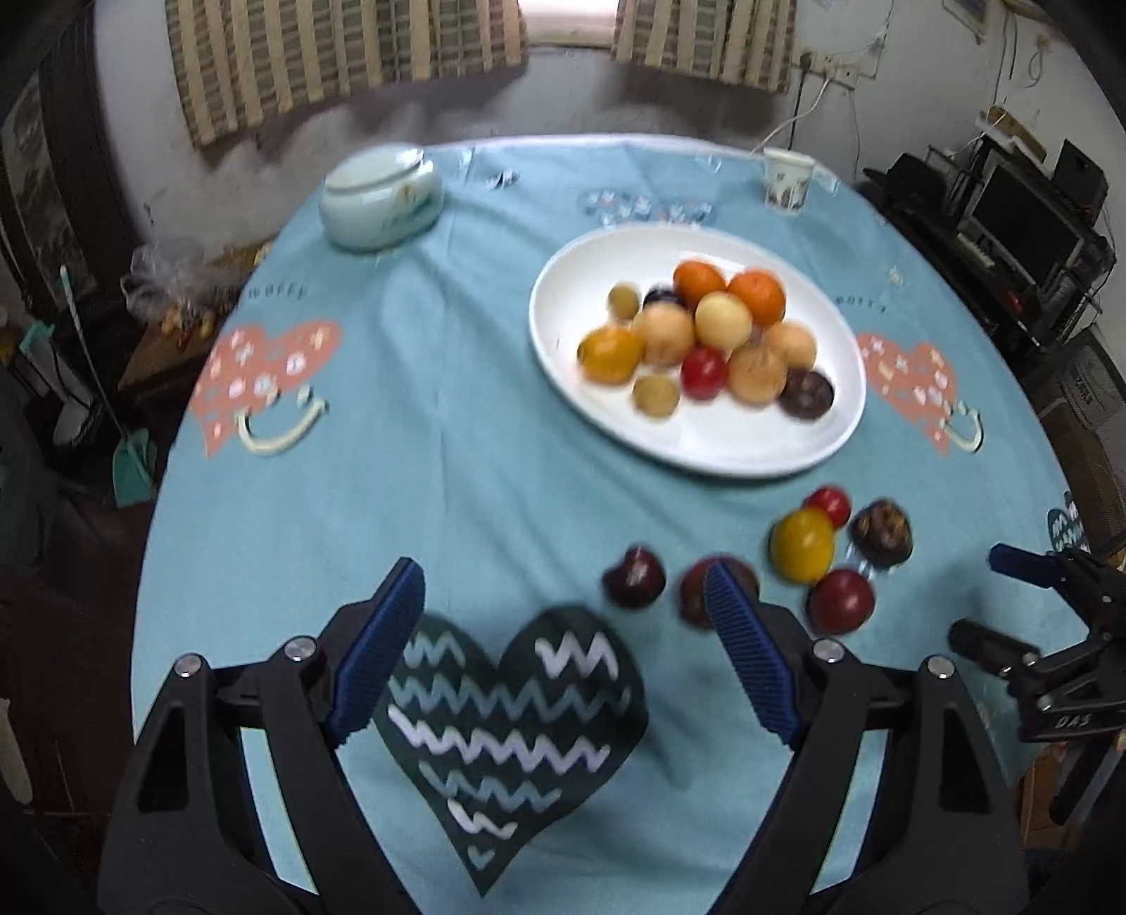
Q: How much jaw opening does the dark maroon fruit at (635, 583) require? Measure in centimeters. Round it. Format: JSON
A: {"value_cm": 3}
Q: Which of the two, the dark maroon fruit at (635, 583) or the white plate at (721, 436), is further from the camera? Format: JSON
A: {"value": "white plate"}
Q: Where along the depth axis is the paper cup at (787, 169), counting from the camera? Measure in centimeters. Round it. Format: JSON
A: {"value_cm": 40}
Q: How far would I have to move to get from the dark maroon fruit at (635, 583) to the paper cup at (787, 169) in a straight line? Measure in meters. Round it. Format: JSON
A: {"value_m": 0.52}
